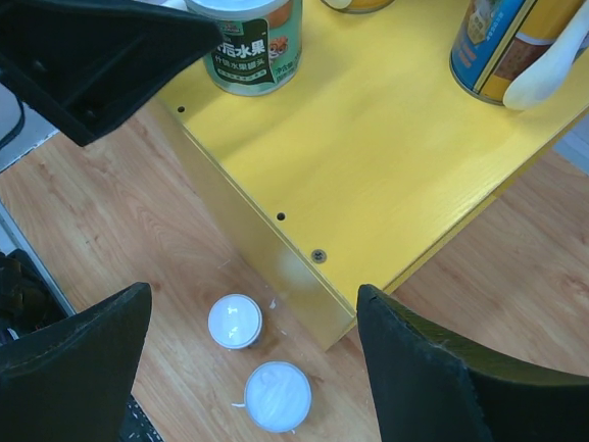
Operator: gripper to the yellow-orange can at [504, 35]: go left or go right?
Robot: Right
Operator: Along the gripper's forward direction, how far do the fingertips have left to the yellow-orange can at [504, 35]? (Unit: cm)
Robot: Roughly 13.2 cm
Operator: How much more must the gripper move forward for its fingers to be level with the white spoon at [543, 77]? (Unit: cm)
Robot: Roughly 11.2 cm
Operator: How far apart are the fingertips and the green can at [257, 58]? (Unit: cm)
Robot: Roughly 14.8 cm
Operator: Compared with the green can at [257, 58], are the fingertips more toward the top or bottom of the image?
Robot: Bottom
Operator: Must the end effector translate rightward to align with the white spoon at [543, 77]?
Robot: Yes
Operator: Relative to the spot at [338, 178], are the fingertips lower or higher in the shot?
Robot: Lower
